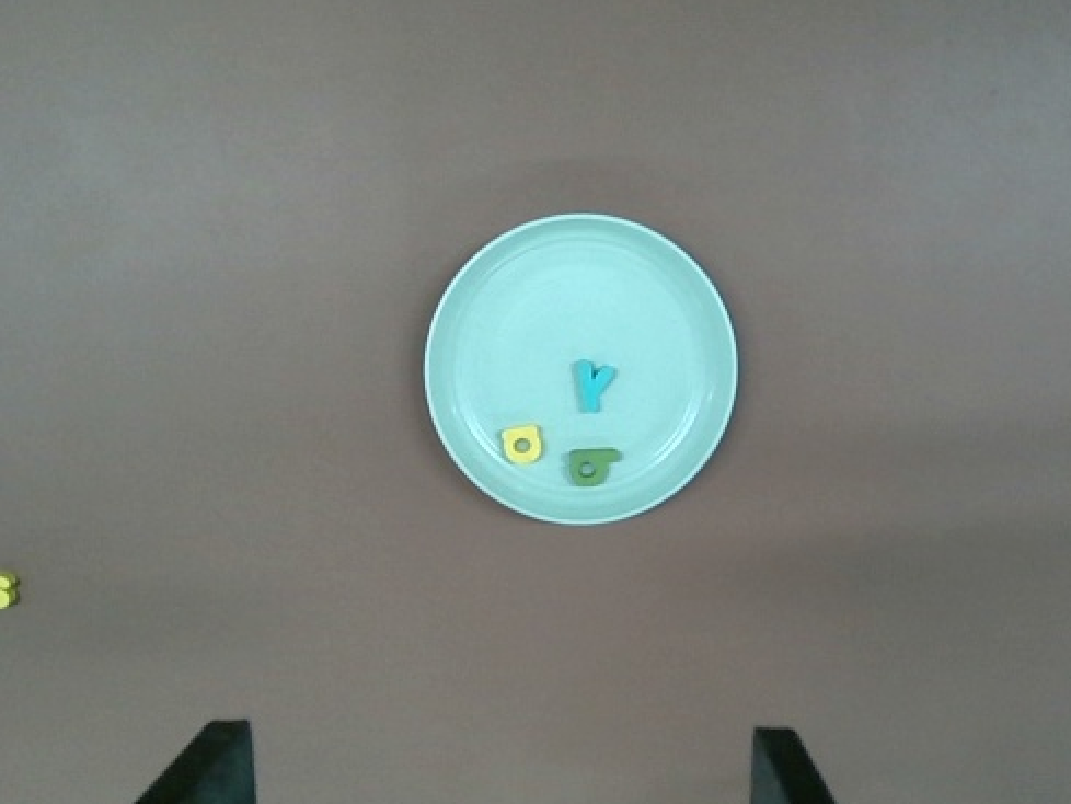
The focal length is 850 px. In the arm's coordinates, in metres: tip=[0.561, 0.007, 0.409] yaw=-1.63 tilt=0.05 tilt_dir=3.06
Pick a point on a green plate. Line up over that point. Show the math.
Green plate: pixel (496, 305)
Where the gripper would land: (544, 427)
Error right in the picture: about -0.030 m
Error up in the picture: about 0.080 m
Picture right, in the arm's axes = (cos(yaw), sin(yaw)) = (cos(-1.63), sin(-1.63)) = (-0.059, -0.998)
Picture up, in the arm's axes = (-sin(yaw), cos(yaw)) = (0.998, -0.059)
Move = error right * picture right + error up * picture up = -0.030 * (-0.059, -0.998) + 0.080 * (0.998, -0.059) = (0.082, 0.025) m
Goal = tip + move = (0.561, 0.007) + (0.082, 0.025) = (0.643, 0.032) m
Distance to move = sqrt(0.082^2 + 0.025^2) = 0.086 m
Lined up to begin with (within 0.02 m)? 0.086 >= 0.02, so no
